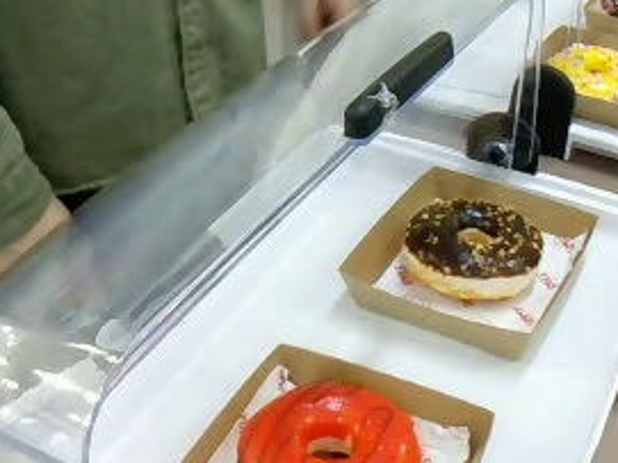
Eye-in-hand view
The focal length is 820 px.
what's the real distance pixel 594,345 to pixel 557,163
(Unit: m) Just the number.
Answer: 0.229
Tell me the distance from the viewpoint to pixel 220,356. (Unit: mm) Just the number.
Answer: 502
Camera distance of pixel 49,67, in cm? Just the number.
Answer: 61.5
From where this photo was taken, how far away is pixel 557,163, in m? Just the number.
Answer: 0.674
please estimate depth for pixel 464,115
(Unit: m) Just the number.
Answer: 0.716
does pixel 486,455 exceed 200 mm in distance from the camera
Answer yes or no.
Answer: Yes
